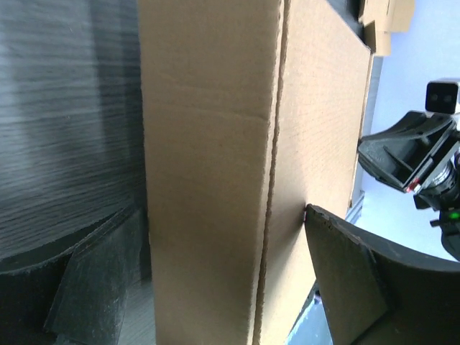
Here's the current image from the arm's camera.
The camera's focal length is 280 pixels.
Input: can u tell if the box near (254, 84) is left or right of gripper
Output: right
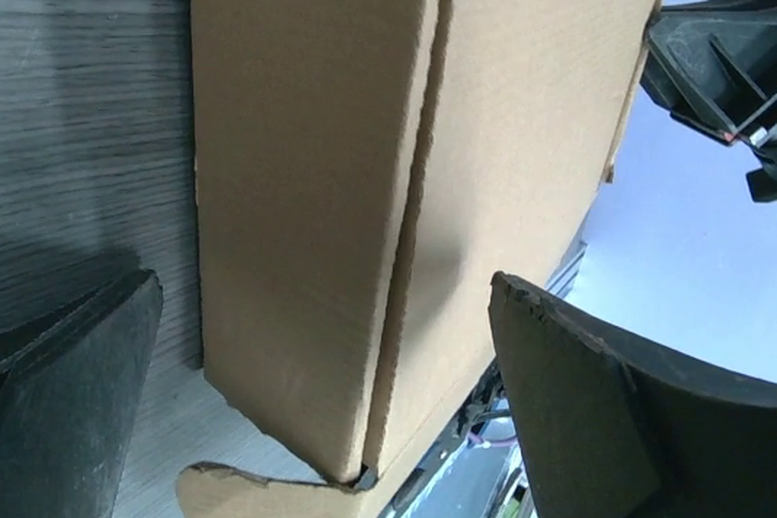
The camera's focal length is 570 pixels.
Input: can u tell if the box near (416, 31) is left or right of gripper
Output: right
